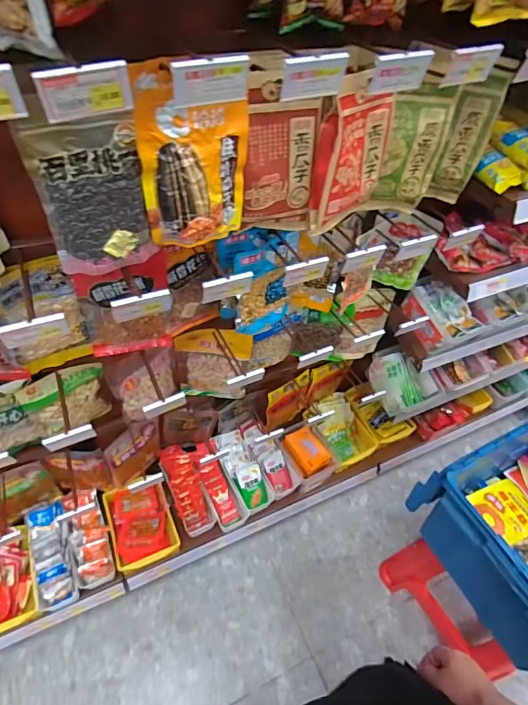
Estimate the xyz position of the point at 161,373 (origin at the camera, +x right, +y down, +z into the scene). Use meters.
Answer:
(-0.253, 0.051, 1.032)

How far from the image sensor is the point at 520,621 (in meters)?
0.793

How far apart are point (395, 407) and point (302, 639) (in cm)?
76.7

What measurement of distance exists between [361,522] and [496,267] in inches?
40.58

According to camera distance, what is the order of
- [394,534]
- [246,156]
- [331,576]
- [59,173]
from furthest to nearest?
1. [394,534]
2. [331,576]
3. [246,156]
4. [59,173]

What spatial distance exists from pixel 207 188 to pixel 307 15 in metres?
0.267

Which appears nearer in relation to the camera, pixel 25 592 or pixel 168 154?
pixel 168 154

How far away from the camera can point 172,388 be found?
110.1 centimetres

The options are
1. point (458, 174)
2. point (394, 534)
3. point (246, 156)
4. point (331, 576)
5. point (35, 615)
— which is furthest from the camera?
point (394, 534)

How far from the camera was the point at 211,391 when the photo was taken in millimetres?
1150

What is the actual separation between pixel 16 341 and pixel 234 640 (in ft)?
3.800

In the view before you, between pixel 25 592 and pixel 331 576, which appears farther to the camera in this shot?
pixel 331 576

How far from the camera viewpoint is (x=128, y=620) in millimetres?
1277

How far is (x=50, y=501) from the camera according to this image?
118.8 centimetres

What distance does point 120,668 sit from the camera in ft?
3.980

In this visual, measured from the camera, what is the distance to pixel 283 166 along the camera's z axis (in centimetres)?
61.4

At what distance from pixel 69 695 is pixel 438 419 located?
1409 mm

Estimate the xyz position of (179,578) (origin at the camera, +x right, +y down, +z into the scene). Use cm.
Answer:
(-27.3, 73.1, 134.9)

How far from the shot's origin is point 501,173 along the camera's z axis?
784 millimetres

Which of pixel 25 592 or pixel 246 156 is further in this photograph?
pixel 25 592

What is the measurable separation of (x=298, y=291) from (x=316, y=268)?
0.274 m

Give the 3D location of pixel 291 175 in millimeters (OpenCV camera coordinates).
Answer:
(41, -266, 627)

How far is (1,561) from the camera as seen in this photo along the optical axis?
116.0 centimetres
